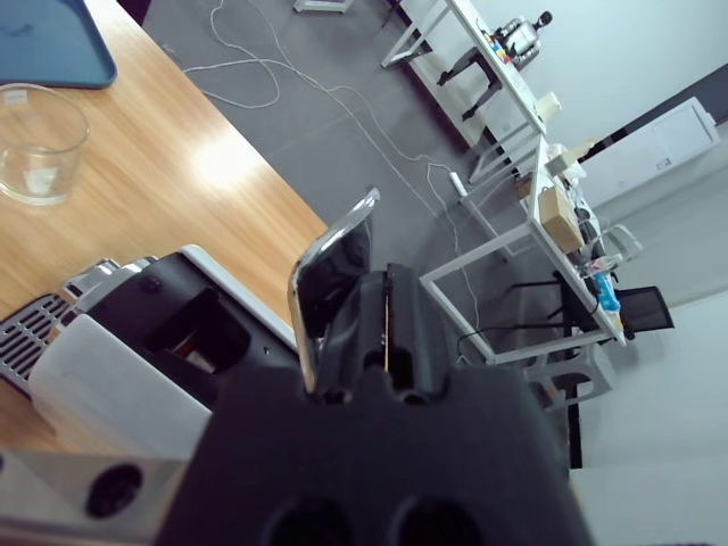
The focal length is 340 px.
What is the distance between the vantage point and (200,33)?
5.634 ft

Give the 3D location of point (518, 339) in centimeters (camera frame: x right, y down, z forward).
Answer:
(111.2, 38.2, 259.3)

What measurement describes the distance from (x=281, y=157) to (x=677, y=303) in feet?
10.671

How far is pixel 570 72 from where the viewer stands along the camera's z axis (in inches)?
143.72

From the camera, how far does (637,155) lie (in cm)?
373.2

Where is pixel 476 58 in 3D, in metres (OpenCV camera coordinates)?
(1.044, -2.354, 3.418)

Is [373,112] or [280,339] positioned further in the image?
[373,112]

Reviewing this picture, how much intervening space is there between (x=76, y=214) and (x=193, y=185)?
0.132m

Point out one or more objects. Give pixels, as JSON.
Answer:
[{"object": "chrome lever", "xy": [333, 273]}]

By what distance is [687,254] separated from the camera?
305.8 cm

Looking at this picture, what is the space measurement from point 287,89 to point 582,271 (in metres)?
1.927

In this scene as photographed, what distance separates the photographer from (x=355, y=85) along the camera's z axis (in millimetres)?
2585

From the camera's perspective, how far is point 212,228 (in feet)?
1.389

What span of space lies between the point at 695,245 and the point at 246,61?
3.957 m

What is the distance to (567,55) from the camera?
3575 millimetres

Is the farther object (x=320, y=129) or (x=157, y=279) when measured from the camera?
(x=320, y=129)

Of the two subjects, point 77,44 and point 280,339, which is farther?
point 77,44

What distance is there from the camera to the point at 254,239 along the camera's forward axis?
458mm
